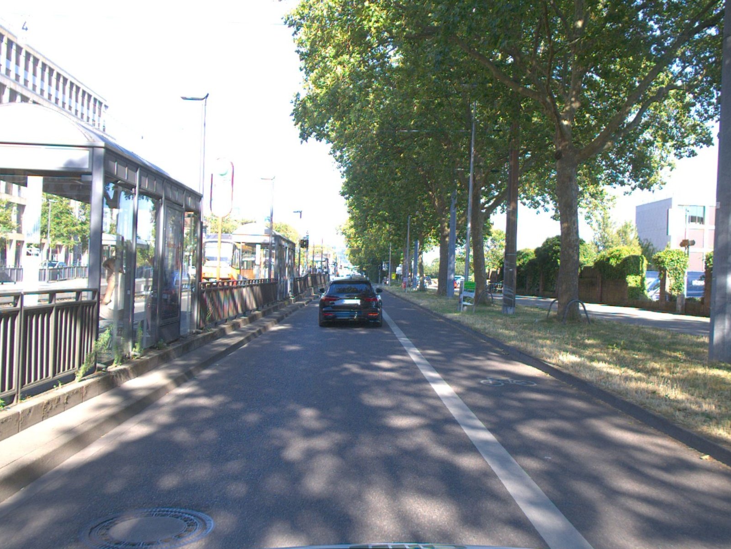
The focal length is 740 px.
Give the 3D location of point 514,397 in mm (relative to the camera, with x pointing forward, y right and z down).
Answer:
(9202, 1858, 1461)

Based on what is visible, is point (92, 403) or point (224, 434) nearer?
point (224, 434)

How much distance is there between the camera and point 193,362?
1159 cm

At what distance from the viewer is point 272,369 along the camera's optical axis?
1186cm

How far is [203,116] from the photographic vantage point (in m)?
15.1

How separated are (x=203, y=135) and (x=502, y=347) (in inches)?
296

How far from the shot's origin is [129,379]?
9.34 m

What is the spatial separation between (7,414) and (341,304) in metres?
14.4

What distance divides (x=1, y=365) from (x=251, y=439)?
2.20 m

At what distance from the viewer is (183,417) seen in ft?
25.8

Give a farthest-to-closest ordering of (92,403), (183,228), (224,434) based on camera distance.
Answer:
(183,228) → (92,403) → (224,434)

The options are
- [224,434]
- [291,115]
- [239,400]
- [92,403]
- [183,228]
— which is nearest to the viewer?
[224,434]

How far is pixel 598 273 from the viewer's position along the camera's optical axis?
45.9 m

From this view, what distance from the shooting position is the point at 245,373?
11.2m

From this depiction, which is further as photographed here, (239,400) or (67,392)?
(239,400)

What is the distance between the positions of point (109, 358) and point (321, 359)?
4861mm

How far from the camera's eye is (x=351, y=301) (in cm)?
2064

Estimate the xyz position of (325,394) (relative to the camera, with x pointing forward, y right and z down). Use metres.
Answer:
(9.40, -0.50, 1.45)

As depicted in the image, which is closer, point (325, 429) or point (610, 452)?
point (610, 452)

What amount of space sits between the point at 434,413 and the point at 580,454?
7.01ft

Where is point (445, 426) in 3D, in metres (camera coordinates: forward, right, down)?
(7.47, 0.81, 1.46)

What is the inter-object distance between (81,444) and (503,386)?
225 inches

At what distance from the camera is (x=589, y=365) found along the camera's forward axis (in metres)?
11.6
